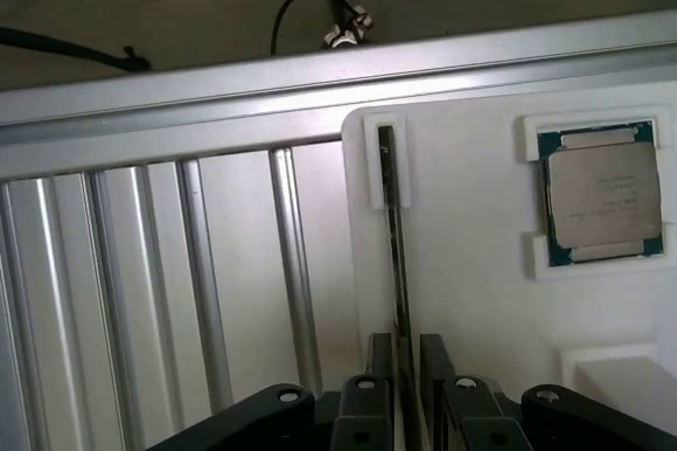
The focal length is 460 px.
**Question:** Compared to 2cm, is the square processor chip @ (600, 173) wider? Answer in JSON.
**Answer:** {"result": true}

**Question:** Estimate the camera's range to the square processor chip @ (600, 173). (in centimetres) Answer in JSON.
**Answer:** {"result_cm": 17.5}

